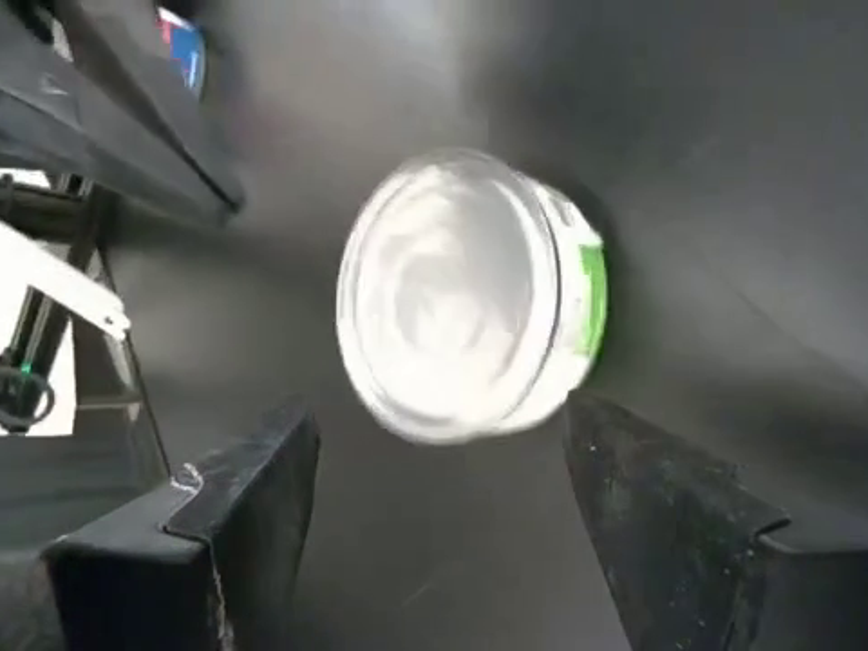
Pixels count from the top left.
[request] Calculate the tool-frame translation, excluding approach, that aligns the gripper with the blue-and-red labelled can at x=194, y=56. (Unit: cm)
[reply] It's 14.1cm to the left and 8.3cm up.
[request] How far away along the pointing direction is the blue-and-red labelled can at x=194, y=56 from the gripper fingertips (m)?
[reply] Still 0.310m.
